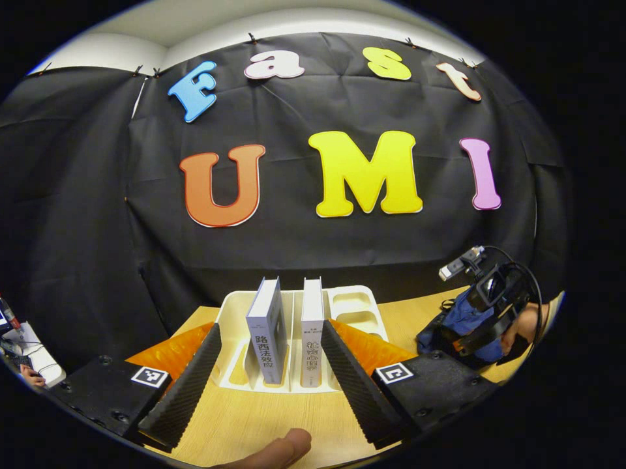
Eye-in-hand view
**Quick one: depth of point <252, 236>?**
23.1in.

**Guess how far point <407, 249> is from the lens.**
23.2in.

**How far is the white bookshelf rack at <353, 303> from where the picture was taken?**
16.5in.

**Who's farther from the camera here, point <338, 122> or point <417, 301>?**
Point <417, 301>.

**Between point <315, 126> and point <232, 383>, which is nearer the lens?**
Point <232, 383>.

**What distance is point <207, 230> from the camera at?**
22.8in.

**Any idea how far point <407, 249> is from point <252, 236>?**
18.7in.

